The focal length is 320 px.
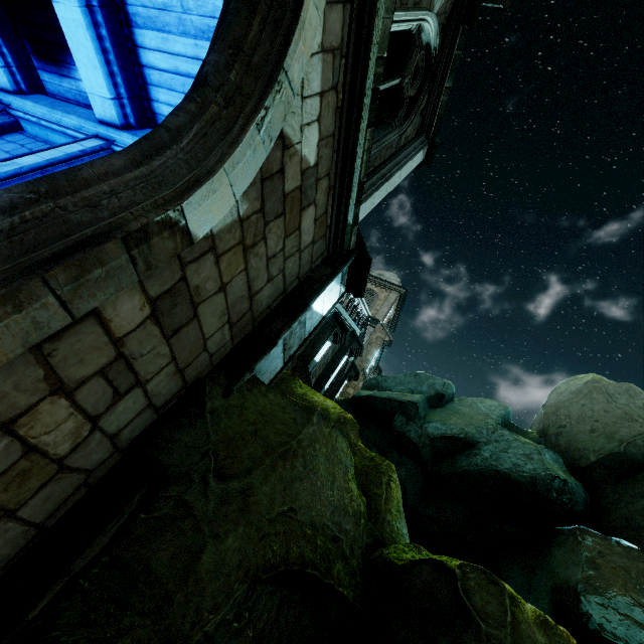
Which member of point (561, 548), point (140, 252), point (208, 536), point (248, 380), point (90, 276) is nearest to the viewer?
point (90, 276)

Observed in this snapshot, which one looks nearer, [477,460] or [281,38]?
[281,38]

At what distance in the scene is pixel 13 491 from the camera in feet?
6.35

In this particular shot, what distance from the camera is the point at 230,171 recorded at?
7.64ft

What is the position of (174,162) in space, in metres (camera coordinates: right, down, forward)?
(-0.95, -1.02, 2.07)

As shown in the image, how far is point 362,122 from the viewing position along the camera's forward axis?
11.9ft

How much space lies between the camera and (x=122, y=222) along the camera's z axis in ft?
5.88

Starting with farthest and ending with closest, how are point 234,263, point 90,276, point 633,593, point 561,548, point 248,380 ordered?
point 561,548 > point 633,593 > point 248,380 > point 234,263 > point 90,276

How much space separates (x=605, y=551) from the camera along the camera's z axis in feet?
28.1

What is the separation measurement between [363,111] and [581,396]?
13.0 meters

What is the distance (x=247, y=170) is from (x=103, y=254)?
1235 mm

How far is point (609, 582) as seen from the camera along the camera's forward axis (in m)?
8.01

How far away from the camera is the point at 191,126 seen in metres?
2.14

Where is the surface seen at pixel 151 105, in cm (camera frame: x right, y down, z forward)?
(-289, -367, 545)

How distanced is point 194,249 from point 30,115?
6.89m

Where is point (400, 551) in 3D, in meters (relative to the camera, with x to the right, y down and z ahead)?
(0.75, 2.19, 3.06)

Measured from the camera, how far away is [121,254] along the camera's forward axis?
1845 millimetres

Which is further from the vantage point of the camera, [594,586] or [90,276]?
[594,586]

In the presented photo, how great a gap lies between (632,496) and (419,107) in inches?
483

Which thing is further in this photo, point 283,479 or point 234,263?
point 234,263

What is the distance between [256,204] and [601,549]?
1220 centimetres

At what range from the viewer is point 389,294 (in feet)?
95.6

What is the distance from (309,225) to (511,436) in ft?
39.0
